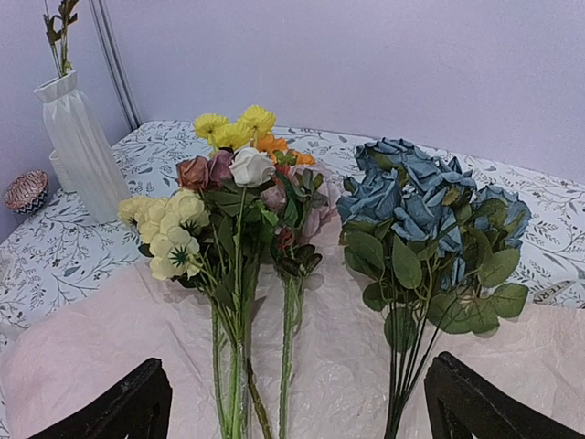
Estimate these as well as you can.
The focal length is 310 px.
1. Nudging the white ribbed vase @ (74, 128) sideways with fingers on its right side in the camera's view: away from the gripper or toward the gripper?
A: away from the gripper
B: toward the gripper
A
2. If the image were flipped so that up becomes down, which side of the white ribbed vase would the yellow flower @ (260, 119) be on, right or left?
A: right
B: left
A
